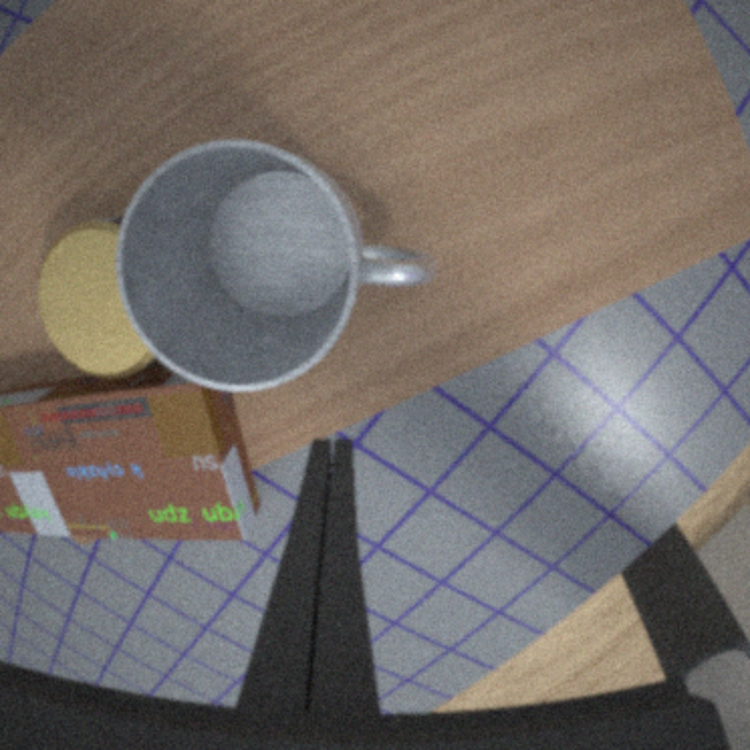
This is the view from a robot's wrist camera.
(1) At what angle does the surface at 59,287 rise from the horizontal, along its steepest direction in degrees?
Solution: About 0°.
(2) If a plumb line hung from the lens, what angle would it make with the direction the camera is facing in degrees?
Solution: About 21°.
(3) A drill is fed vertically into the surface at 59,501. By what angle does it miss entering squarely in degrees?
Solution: About 0°.
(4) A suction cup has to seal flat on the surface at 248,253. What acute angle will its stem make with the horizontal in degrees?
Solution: About 90°.
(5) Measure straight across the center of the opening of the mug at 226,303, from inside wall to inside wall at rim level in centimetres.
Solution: About 9 centimetres.
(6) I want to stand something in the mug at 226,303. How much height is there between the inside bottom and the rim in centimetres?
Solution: About 8 centimetres.
